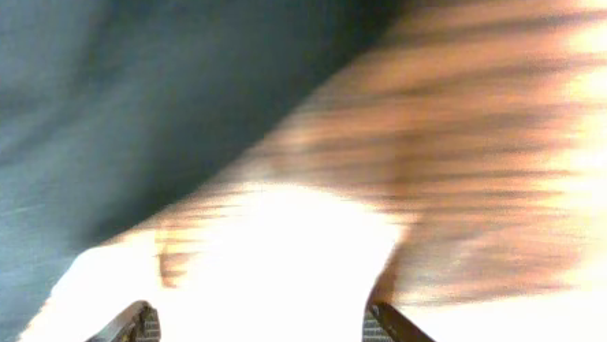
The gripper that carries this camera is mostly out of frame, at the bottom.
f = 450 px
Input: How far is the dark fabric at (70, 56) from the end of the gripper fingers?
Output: Around 6.6 cm.
